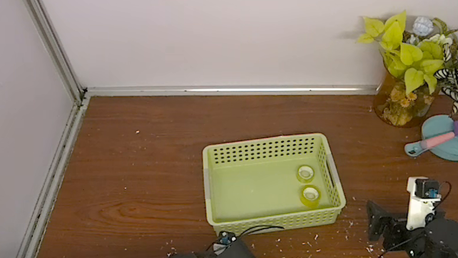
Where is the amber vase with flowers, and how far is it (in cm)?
(399, 106), 110.4 cm
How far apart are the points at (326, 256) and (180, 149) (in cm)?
46.2
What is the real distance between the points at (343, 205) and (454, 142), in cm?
40.8
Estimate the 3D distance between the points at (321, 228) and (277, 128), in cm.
30.8
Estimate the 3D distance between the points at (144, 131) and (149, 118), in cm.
6.2
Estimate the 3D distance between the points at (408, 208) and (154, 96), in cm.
78.9
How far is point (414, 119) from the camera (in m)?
1.14
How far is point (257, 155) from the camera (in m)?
1.05
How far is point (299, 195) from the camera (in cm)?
100.6
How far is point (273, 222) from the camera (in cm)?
91.2
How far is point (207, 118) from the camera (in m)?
1.18
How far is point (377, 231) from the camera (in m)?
0.77
